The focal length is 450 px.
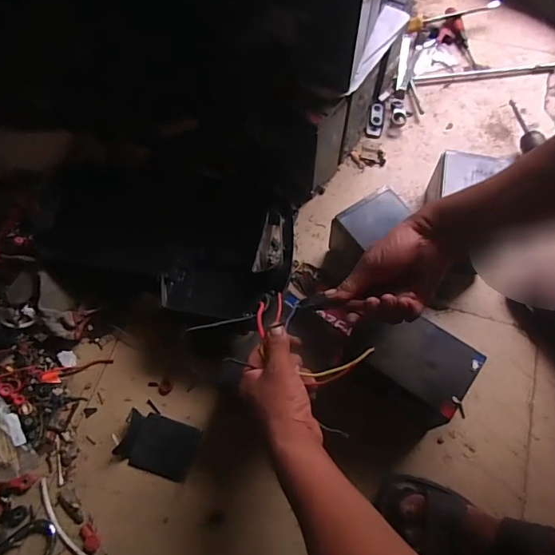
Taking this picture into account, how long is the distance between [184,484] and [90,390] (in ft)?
0.63

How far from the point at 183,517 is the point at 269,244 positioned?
40.7cm

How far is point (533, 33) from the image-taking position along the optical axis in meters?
0.92

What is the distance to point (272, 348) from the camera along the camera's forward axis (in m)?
0.48

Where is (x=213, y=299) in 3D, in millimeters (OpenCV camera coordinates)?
(-94, 32, 659)

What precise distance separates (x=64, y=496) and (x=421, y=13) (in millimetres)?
1103

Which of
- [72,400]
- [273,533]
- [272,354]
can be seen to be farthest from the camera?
[72,400]

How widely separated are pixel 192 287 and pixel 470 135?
1.881ft

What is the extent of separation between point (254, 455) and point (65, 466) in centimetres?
25.7

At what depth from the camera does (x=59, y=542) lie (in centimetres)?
56.4

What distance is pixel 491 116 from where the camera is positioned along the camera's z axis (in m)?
0.83

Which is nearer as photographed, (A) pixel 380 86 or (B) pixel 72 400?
(B) pixel 72 400

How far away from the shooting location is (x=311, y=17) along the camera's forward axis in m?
0.56

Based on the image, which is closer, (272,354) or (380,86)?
(272,354)

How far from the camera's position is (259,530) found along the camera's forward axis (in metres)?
0.56

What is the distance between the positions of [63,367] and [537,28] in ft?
3.60

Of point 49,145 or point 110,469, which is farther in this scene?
point 49,145

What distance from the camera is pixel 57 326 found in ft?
2.12

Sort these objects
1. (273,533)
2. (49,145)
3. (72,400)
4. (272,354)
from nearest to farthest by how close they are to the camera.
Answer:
1. (272,354)
2. (273,533)
3. (72,400)
4. (49,145)

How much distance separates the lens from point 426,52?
2.959 feet

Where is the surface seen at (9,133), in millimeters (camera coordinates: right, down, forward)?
(-447, -239, 748)

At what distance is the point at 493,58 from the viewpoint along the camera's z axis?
0.90m

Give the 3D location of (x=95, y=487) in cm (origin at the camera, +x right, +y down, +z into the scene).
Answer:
(-24.2, 28.0, 58.8)
